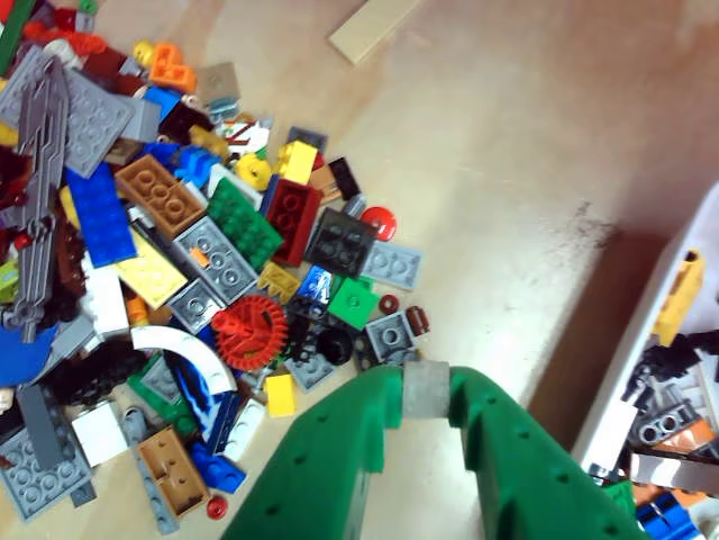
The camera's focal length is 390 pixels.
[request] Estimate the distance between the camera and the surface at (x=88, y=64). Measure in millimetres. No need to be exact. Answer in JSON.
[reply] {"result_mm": 190}
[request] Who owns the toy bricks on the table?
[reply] Can't tell from the photo.
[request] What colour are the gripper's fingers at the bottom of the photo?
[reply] The gripper's fingers are green.
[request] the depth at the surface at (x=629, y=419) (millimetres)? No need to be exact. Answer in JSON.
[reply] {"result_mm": 156}
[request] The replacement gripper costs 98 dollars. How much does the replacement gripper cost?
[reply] 98 dollars
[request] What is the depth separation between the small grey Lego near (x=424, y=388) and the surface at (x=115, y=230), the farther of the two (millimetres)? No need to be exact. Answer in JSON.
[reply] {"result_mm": 43}
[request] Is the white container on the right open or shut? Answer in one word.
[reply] Open
